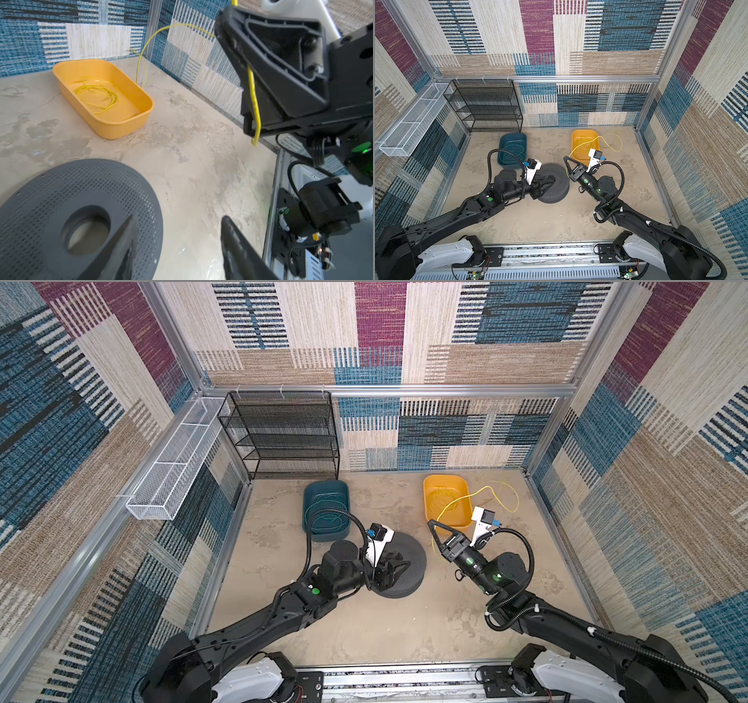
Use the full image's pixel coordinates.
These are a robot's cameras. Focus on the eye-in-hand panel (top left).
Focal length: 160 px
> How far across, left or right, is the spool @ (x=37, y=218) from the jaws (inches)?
My estimate is 6.7 in left.
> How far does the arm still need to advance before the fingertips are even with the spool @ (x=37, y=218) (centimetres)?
6.8 cm along the approach axis.
